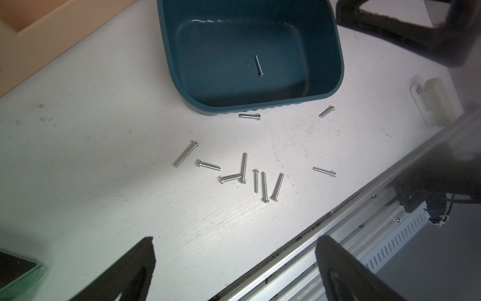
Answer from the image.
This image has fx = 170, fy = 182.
The screw at (331, 173) sits 26.8 cm from the gripper's fingertips.
